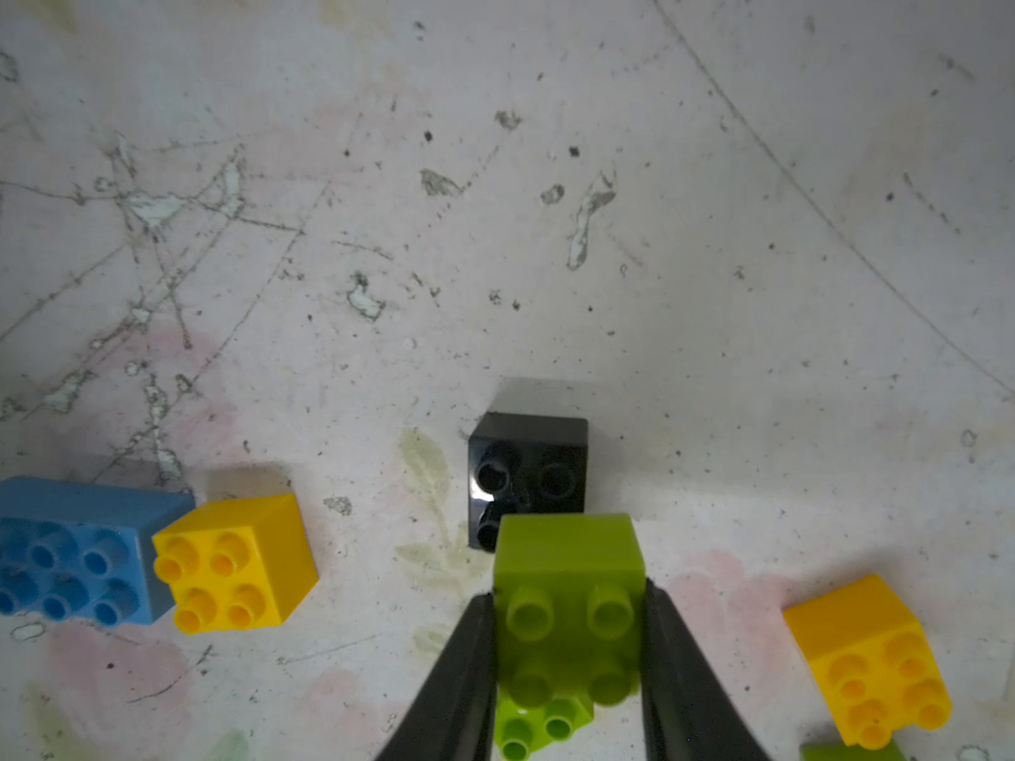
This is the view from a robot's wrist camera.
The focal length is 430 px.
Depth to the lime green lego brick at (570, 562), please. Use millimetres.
90
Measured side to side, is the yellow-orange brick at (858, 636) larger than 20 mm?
yes
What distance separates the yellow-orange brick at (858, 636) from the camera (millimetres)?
122
